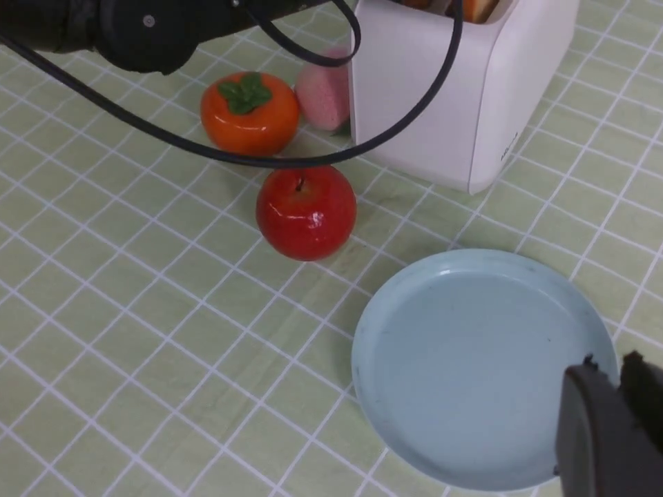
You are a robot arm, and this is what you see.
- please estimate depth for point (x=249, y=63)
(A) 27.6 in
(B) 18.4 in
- A
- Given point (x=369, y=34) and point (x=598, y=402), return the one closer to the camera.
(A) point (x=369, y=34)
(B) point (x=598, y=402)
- B
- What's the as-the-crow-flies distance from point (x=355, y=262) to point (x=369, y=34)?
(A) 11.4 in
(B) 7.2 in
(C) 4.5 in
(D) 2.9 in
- B
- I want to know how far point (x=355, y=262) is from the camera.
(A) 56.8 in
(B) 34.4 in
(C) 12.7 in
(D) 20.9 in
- D
